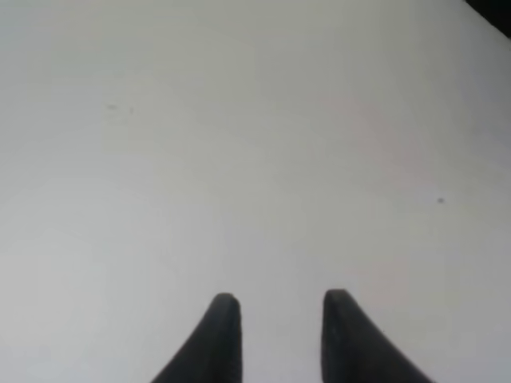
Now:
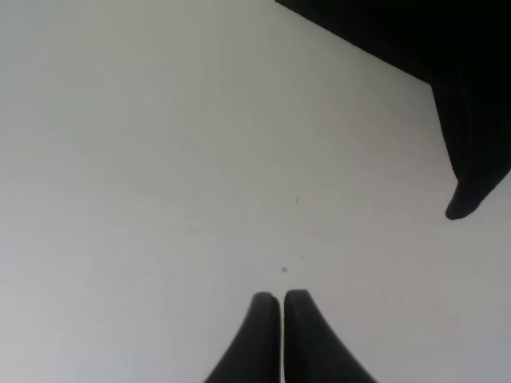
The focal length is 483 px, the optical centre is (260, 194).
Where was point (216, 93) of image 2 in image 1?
[409, 11]
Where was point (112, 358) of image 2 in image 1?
[261, 257]
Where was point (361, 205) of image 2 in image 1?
out of view
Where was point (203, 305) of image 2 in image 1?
[353, 223]
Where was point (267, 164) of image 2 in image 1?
[447, 92]
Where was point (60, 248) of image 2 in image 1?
[232, 147]
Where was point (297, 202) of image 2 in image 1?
[471, 136]
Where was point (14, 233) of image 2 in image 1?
[195, 127]
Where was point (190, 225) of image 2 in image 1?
[355, 144]
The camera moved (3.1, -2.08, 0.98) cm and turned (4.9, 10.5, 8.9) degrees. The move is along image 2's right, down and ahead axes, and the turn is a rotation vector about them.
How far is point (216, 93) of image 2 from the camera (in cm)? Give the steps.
In image 1: (409, 11)
Lens distortion: small
Without the rotation = (409, 11) rotated by (-4.9, -10.5, -8.9) degrees = (289, 49)
Shift in x = 289 − 216 = 73 px
Pixels from centre = 289 − 260 = 29 px
Depth = (focal length × move right − pixels from centre × move ahead) / shift = (483 × 3.1 − 29 × 0.98) / 73 = (1497.3 − 28.42) / 73 = 1468.88 / 73 = 20.1 cm
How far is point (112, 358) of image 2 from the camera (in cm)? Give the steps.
In image 1: (261, 257)
Lens distortion: small
Without the rotation = (261, 257) rotated by (-4.9, -10.5, -8.9) degrees = (185, 307)
Shift in x = 185 − 112 = 73 px
Pixels from centre = 185 − 260 = -75 px
Depth = (focal length × move right − pixels from centre × move ahead) / shift = (483 × 3.1 − (-75) × 0.98) / 73 = (1497.3 − (-73.5)) / 73 = 1570.8 / 73 = 21.5 cm
